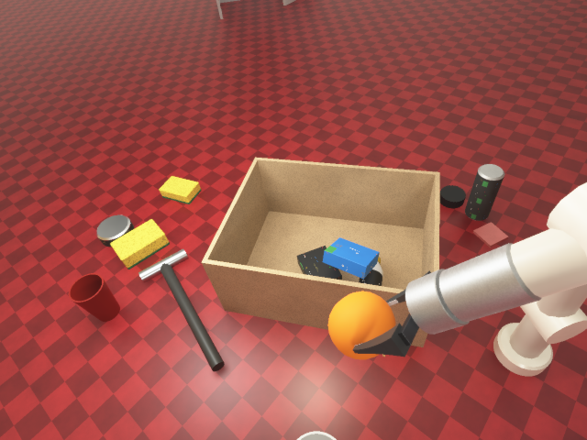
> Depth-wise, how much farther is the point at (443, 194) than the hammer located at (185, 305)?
The difference in camera distance, the point at (443, 194) minus the hammer located at (185, 305), is 13.7 cm.
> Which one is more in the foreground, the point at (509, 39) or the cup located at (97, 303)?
When the point at (509, 39) and the cup located at (97, 303) are compared by distance to the camera, the closer is the cup located at (97, 303).
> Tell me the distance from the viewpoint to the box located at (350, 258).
The camera is separated from the box located at (350, 258) by 72.9 cm.
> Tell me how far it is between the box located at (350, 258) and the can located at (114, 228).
The real-world distance between the box located at (350, 258) and the can located at (114, 228) is approximately 60.1 cm.
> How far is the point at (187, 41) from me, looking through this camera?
From where the picture was taken, the point at (187, 41) is about 181.8 cm away.
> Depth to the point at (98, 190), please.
The distance from the camera to the point at (98, 190) comes out to 111.2 cm.
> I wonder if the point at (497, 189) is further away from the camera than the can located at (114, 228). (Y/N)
N
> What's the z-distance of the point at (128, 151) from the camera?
The point at (128, 151) appears at a camera distance of 123.2 cm.
